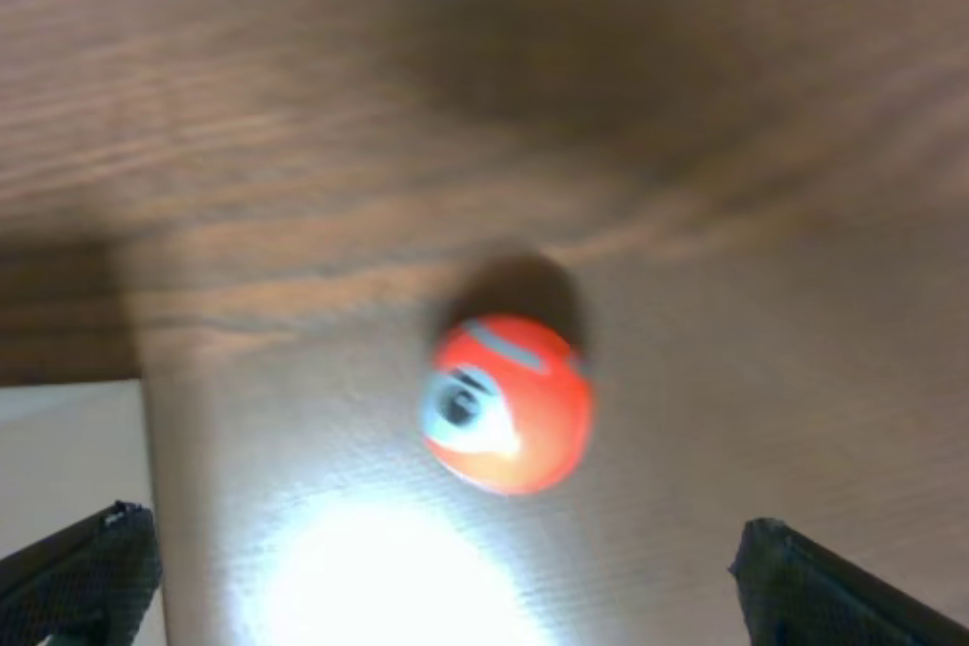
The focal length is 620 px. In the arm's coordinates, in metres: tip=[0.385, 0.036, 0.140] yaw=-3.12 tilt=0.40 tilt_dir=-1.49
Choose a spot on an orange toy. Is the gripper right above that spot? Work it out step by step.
Orange toy: at (509, 396)
Where the gripper would land: (450, 436)
Error right in the image ~ 0.018 m
Error up in the image ~ 0.014 m
Image right, in the arm's axes = (cos(yaw), sin(yaw)) = (cos(-3.12), sin(-3.12)) = (-1.000, -0.022)
Image up, in the arm's axes = (-sin(yaw), cos(yaw)) = (0.022, -1.000)
Move = error right * image right + error up * image up = 0.018 * (-1.000, -0.022) + 0.014 * (0.022, -1.000) = (-0.018, -0.014) m
Target = tip + move = (0.385, 0.036) + (-0.018, -0.014) = (0.367, 0.022) m
Distance to move = sqrt((-0.018)**2 + (-0.014)**2) = 0.023 m
Lined up (within 0.02 m)? 0.023 >= 0.02, so no
